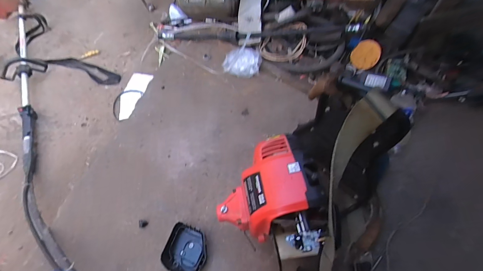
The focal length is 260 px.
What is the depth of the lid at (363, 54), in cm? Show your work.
Edge pixels: (350, 54), (381, 54)
True size ≈ 11.7 cm
Size in pixels = 381 - 350 = 31 px
Distance = focal length · true size / size in pixels = 260 · 11.7 / 31 = 98.1 cm
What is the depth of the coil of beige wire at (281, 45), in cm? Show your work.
Edge pixels: (261, 55), (307, 27)
True size ≈ 20.9 cm
Size in pixels = √((307 - 261)² + (55 - 27)²) = 54 px
Distance = focal length · true size / size in pixels = 260 · 20.9 / 54 = 100.6 cm
